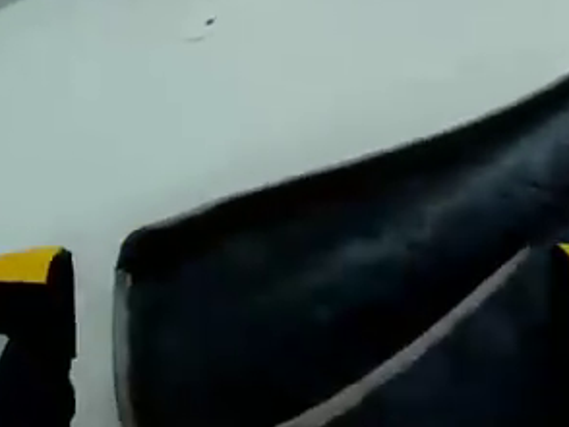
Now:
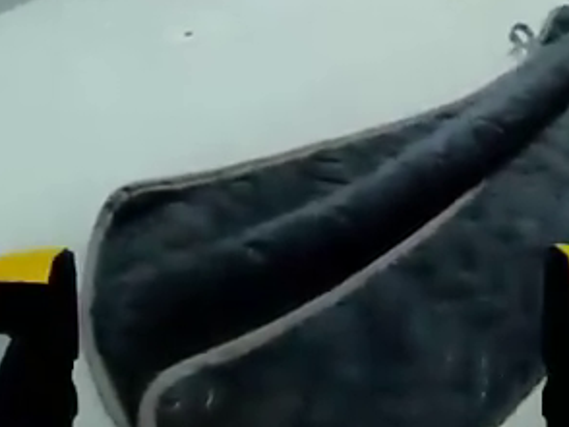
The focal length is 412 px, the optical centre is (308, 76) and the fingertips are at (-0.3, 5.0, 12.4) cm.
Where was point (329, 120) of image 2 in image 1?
[367, 131]
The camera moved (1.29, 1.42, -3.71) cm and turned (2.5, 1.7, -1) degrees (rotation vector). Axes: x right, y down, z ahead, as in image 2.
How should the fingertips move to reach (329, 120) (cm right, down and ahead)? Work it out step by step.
In image 1: (367, 131)
Lens distortion: small
With the camera's turn undone = (367, 131) rotated by (-2.5, -1.7, 1) degrees = (354, 150)
Disparity in y = 150 − 120 = 30 px
Pixels from centre = 150 − 76 = 74 px
Depth = (focal length × move down − pixels from centre × move ahead) / disparity = (412 × 1.42 − 74 × (-3.71)) / 30 = (585.04 − (-274.54)) / 30 = 859.58 / 30 = 28.7 cm
Right of the camera = (x − centre x) × depth / focal length = (329 − 308) × 28.7 / 412 = 1.5 cm
Down from the camera = (y − centre y) × depth / focal length = (120 − 76) × 28.7 / 412 = 3.1 cm
Offset = (right, down, depth) − fingertips = (1.5, 3.1, 28.7) − (-0.3, 5.0, 12.4) = (1.8, -1.9, 16.3) cm
If I closed now, would that point be between the fingertips? no
